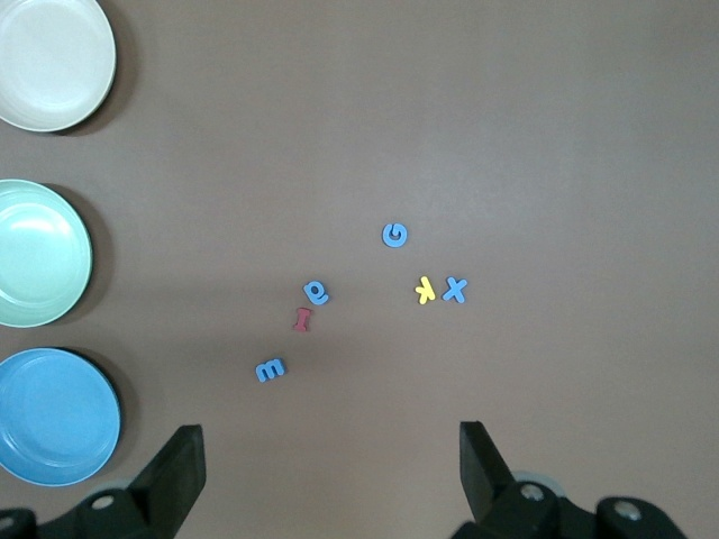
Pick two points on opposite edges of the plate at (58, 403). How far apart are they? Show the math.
Physical size ≈ 19.2 cm
Edges: (60, 349), (60, 485)
Size in pixels = 485 - 349 = 136 px
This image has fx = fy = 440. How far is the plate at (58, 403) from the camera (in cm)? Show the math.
Distance = focal length · physical size / size in pixels = 440 · 19.2 / 136 = 62.1 cm
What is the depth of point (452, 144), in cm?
56.4
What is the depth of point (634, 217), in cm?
56.3
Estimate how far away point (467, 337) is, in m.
0.586
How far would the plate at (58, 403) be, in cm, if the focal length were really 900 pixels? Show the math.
Distance = focal length · physical size / size in pixels = 900 · 19.2 / 136 = 127.1 cm
